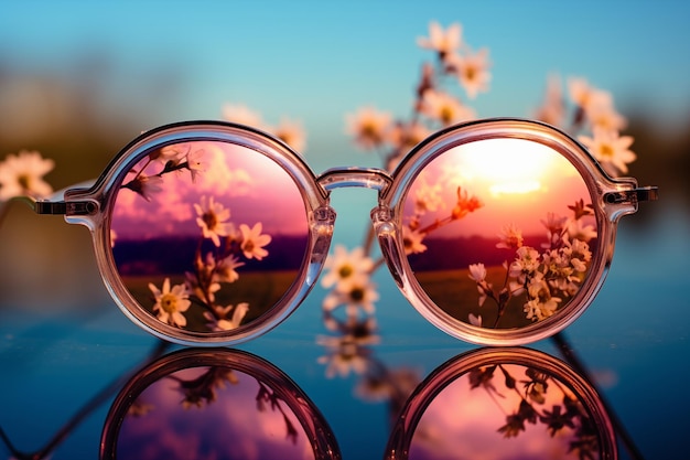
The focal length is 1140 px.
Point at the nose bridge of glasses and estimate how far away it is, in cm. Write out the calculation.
Pixel: (355, 178)
Edge pixels: (316, 179), (391, 179)
Span in the image = 391 - 316 = 75 px
Physical span ≈ 1.7 cm
Distance from the camera = focal length * physical span / span in the image = 1140 * 1.7 / 75 = 25.8 cm
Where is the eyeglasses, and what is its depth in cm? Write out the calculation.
Pixel: (277, 230)
Edge pixels: (39, 212), (656, 194)
Span in the image = sqrt((656 - 39)^2 + (212 - 194)^2) = 617 px
Physical span ≈ 14.3 cm
Distance from the camera = focal length * physical span / span in the image = 1140 * 14.3 / 617 = 26.4 cm
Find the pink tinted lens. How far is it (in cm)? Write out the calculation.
Pixel: (207, 234)
Edge pixels: (112, 232), (306, 238)
Span in the image = sqrt((306 - 112)^2 + (238 - 232)^2) = 194 px
Physical span ≈ 4.5 cm
Distance from the camera = focal length * physical span / span in the image = 1140 * 4.5 / 194 = 26.4 cm
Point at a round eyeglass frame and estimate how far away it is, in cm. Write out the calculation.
Pixel: (381, 220)
Edge pixels: (68, 220), (633, 211)
Span in the image = sqrt((633 - 68)^2 + (220 - 211)^2) = 565 px
Physical span ≈ 13.1 cm
Distance from the camera = focal length * physical span / span in the image = 1140 * 13.1 / 565 = 26.4 cm
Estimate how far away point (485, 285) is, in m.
0.264
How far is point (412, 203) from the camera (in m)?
0.267
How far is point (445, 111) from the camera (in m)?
0.346
